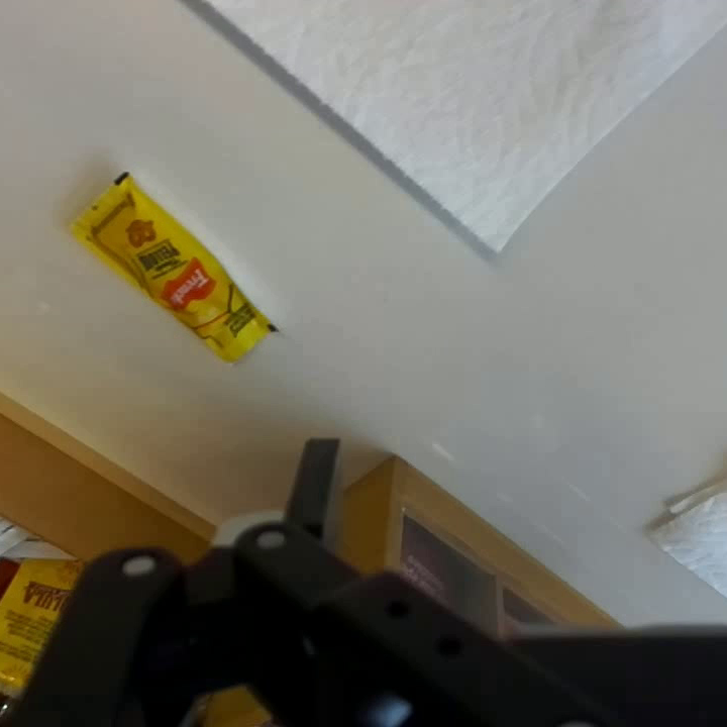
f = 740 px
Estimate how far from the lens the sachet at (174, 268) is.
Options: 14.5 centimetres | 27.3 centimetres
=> 27.3 centimetres
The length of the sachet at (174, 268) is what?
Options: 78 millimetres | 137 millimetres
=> 78 millimetres
